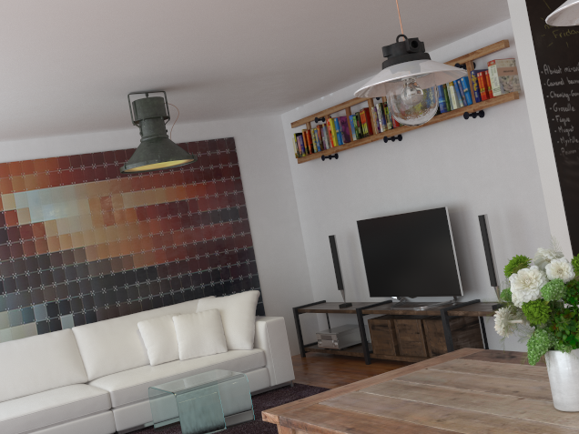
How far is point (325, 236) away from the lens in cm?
816

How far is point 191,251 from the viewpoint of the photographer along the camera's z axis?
7896 millimetres

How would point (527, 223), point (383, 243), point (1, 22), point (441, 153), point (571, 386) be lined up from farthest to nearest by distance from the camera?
point (383, 243) > point (441, 153) > point (527, 223) > point (1, 22) > point (571, 386)

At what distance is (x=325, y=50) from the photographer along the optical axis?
563 cm

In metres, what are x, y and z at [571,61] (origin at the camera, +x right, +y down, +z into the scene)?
(1.74, -0.96, 4.96)

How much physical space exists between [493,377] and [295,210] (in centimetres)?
587

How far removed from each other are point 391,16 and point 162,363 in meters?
3.38

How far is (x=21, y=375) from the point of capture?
20.3ft

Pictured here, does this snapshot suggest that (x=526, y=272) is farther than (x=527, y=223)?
No

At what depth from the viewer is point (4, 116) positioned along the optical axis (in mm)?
5984

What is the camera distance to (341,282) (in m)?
7.58

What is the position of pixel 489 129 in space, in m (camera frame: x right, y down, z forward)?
(1.49, -0.65, 5.99)

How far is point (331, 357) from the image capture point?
25.9 feet

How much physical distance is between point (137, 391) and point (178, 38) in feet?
9.15

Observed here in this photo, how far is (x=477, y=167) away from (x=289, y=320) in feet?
9.88

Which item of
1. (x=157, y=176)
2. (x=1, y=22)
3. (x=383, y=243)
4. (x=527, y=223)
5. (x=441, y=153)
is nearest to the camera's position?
(x=1, y=22)

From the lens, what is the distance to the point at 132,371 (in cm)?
646

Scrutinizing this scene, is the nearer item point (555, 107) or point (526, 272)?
point (526, 272)

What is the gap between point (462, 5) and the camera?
4987 millimetres

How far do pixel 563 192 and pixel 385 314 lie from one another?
116 inches

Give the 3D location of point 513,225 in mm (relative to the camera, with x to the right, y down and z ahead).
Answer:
(1648, 59, 5923)

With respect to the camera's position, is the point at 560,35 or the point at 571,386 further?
the point at 560,35

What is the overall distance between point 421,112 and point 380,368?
4667mm
